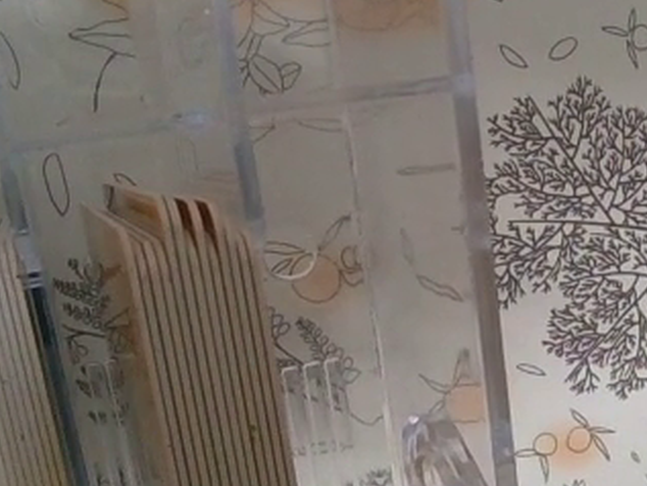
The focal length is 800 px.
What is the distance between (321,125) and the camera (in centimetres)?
17.1

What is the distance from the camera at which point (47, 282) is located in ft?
0.54

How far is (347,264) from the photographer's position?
175mm

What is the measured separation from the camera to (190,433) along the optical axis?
76mm

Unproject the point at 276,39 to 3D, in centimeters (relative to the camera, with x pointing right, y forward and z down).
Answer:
(-0.9, 16.7, -4.2)

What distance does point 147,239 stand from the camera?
0.08 meters

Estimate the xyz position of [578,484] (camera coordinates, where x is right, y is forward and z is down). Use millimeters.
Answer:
(64, 192, 60)

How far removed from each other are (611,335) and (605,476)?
0.120 feet

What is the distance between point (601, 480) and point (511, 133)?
0.296 feet

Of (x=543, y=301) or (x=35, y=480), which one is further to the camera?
(x=543, y=301)

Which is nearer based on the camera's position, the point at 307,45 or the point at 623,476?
the point at 307,45

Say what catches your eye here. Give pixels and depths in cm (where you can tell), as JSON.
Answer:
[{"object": "clear plastic box", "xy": [433, 186]}, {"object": "credit cards", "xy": [229, 470], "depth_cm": 7.7}]

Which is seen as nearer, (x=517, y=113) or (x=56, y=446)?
(x=56, y=446)

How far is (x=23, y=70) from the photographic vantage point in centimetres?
16.1

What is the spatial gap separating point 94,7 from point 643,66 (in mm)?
120

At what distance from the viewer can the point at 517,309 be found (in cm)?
18.3

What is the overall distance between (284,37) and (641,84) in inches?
3.29

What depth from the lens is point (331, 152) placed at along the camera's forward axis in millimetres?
172
